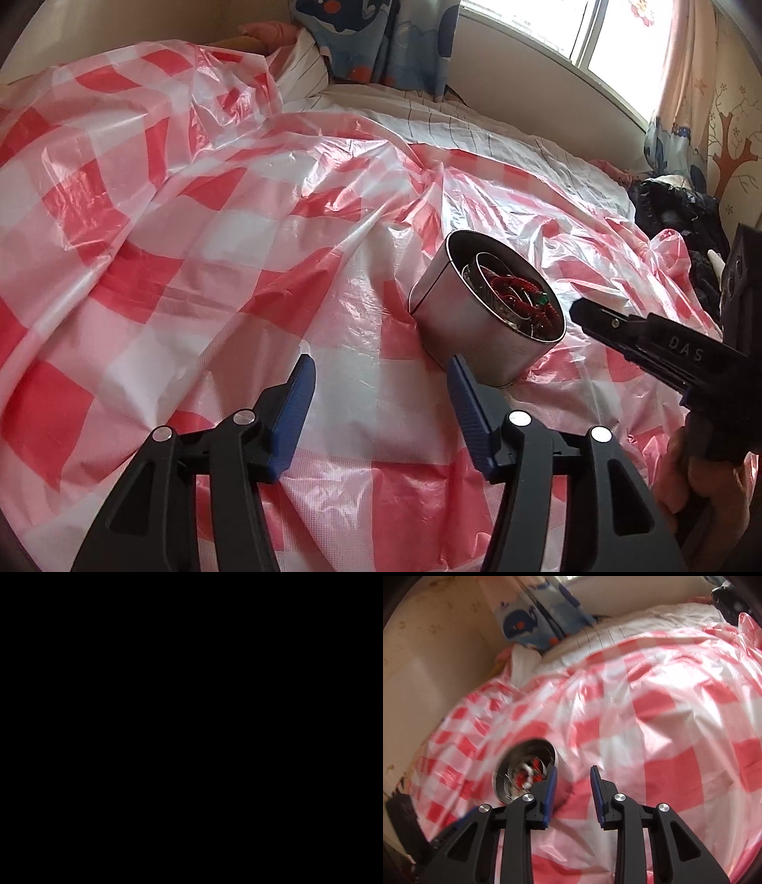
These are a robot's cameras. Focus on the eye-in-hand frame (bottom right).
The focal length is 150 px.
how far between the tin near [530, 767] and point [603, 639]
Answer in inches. 23.7 in
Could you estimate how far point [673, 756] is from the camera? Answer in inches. Around 4.6 in.
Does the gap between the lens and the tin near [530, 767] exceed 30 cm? No
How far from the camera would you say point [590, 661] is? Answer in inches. About 15.7 in from the camera.
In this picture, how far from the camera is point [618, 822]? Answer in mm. 65 mm, roughly.
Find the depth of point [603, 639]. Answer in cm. 52.4 cm or so.
